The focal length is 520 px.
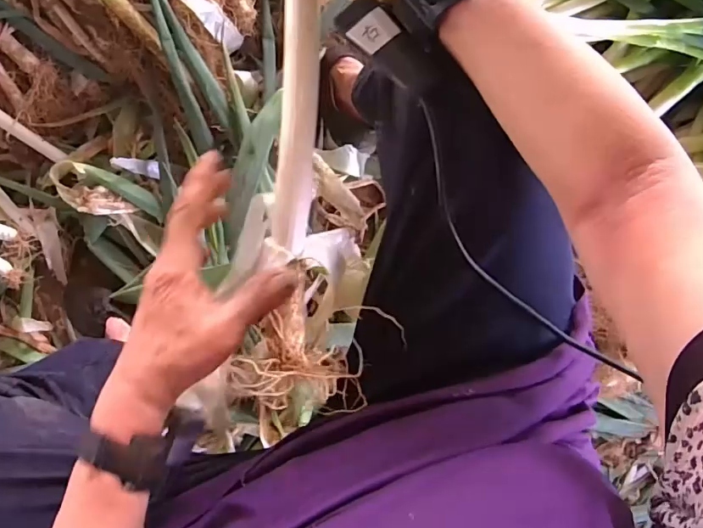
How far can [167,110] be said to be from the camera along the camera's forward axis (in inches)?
27.78

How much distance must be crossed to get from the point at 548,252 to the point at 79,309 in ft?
2.266

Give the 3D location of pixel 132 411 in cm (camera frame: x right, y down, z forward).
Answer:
(-12.8, 8.8, 28.0)

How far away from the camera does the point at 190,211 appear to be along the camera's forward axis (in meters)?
0.309

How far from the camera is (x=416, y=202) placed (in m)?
0.362

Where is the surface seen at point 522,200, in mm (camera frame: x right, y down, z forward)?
(126, -47, 366)

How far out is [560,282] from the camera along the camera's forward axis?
1.228ft

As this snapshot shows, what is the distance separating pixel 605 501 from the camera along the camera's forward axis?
204 millimetres

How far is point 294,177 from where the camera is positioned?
337 millimetres

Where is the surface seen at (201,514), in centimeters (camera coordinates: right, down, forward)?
(-10.5, 18.6, 34.3)

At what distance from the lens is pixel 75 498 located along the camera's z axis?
0.260 metres

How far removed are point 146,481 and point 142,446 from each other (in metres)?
0.025

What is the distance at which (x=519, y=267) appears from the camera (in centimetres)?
35.8

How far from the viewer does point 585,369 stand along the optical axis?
0.377 meters
